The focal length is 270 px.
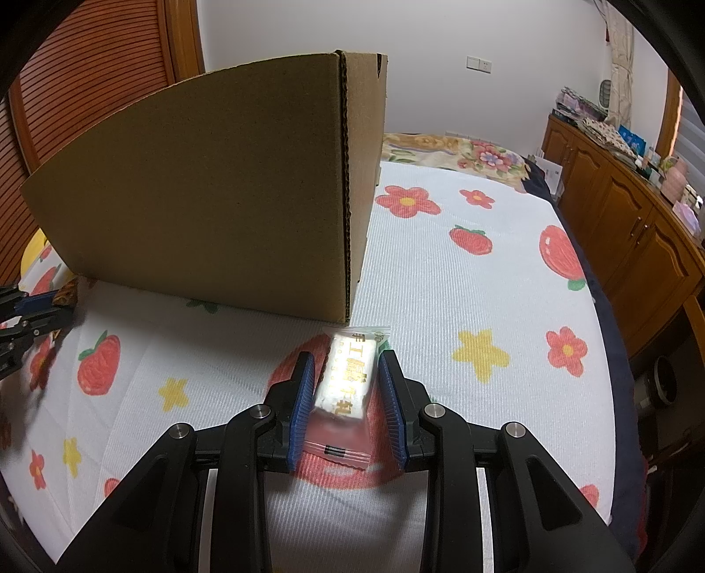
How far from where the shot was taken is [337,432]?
10.5 cm

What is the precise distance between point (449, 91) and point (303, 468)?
201.9 centimetres

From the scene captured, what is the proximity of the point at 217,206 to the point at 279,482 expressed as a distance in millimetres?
115

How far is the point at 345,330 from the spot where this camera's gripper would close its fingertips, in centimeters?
2.0

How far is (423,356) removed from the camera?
12.9 cm

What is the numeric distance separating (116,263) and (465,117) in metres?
2.049

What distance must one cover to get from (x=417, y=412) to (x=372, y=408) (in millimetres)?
39

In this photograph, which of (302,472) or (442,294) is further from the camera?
(442,294)

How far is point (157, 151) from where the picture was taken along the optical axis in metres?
0.071

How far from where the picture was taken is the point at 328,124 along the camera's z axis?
6.3 centimetres

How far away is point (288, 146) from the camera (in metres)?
0.069

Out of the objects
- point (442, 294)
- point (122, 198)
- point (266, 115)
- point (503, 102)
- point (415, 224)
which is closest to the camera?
point (266, 115)

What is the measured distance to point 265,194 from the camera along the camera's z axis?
0.276ft

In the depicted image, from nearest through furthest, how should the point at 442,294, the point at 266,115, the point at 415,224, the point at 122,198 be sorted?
the point at 266,115
the point at 122,198
the point at 442,294
the point at 415,224

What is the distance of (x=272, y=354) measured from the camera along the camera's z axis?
132mm

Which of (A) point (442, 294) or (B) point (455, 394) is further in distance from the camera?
(A) point (442, 294)

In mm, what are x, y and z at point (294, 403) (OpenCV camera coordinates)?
(-17, 36, 83)

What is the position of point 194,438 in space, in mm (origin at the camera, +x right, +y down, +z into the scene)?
(-45, 44, 64)

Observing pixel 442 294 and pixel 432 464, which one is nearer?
pixel 432 464

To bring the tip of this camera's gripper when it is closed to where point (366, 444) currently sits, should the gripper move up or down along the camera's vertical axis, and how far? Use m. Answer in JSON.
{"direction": "down", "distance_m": 0.029}

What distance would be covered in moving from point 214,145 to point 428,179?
229mm

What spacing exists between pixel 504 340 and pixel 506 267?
0.062 m

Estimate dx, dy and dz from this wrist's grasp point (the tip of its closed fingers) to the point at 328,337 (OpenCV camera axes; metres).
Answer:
(-0.010, -0.013, 0.009)

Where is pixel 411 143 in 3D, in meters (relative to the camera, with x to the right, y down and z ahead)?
(0.272, -0.607, 0.961)

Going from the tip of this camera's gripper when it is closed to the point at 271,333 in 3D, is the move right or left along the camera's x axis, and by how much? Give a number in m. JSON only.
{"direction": "left", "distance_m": 0.041}

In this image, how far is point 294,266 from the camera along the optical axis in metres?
0.111

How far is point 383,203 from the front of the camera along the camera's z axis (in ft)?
0.710
